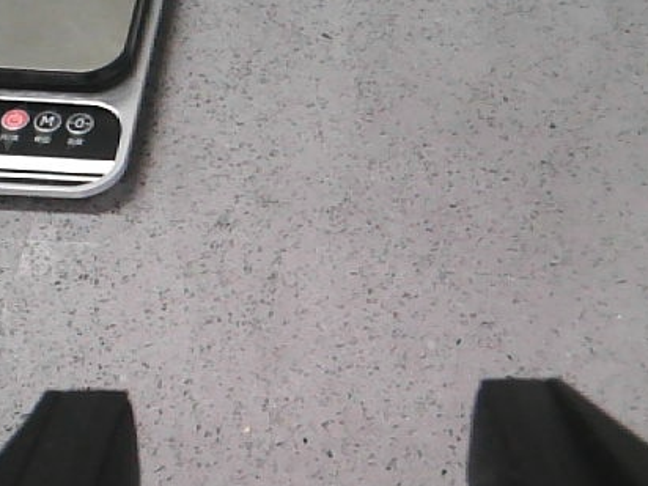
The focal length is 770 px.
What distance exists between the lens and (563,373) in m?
0.316

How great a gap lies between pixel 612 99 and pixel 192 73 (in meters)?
0.216

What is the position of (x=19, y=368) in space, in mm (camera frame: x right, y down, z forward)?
(-121, 50, 304)

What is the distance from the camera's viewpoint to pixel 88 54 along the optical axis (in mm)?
355

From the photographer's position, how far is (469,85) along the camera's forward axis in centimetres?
40.5

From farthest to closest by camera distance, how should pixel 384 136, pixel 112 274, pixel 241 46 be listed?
pixel 241 46 > pixel 384 136 > pixel 112 274

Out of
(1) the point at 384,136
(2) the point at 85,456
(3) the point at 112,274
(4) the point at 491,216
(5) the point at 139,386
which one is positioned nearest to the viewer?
(2) the point at 85,456

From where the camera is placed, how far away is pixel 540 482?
88mm

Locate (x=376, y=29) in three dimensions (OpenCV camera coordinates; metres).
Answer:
(0.029, -0.118, 0.427)

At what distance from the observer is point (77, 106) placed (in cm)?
35.4

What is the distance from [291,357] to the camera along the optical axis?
0.313m

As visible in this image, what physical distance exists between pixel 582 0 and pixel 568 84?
6.9cm

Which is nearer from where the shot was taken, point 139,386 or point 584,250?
point 139,386

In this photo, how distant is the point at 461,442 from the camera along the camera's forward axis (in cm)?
29.7

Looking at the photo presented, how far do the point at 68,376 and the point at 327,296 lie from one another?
0.361 feet

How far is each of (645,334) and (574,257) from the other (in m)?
0.043

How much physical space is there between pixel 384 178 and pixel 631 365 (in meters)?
0.132

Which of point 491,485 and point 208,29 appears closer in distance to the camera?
point 491,485

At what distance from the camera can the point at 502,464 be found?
0.095 m

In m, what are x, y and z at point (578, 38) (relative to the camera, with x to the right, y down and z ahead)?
(0.138, -0.111, 0.430)

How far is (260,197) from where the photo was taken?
1.173 ft

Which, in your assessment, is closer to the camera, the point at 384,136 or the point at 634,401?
the point at 634,401

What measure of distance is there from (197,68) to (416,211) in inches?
5.55
